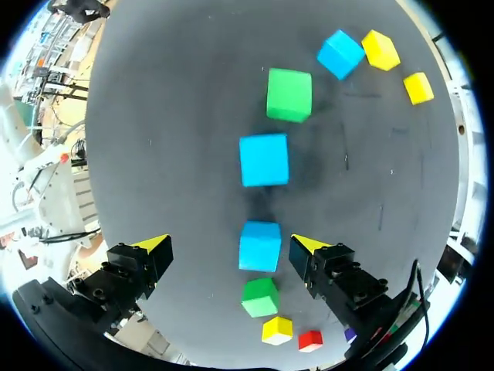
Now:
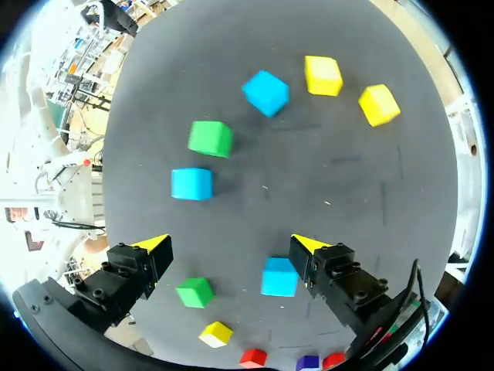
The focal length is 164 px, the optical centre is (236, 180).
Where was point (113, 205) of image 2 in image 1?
[109, 204]
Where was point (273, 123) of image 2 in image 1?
[343, 87]
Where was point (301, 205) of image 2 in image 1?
[372, 174]
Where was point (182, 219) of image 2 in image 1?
[234, 207]
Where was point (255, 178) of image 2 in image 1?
[332, 146]
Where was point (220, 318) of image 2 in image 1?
[280, 313]
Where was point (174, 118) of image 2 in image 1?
[202, 71]
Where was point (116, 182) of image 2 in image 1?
[109, 171]
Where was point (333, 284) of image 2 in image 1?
on the gripper
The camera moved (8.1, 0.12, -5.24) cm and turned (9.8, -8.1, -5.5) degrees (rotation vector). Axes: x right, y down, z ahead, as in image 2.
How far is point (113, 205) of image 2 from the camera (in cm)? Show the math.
Match in image 1: (109, 204)
Lens distortion: too large to triangulate
Estimated depth ≈ 25.0 cm
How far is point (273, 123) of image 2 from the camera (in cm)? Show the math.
Match in image 1: (343, 87)
Lens distortion: too large to triangulate
Estimated depth ≈ 15.7 cm
